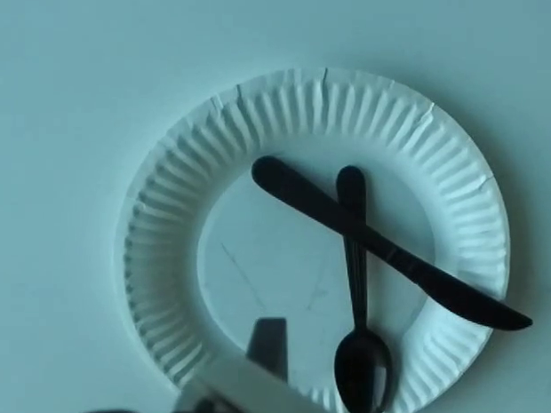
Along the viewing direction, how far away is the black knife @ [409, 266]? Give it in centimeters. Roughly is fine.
The depth is 36cm.
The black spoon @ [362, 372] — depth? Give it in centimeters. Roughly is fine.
Somewhere near 39cm.
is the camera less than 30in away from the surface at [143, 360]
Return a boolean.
true
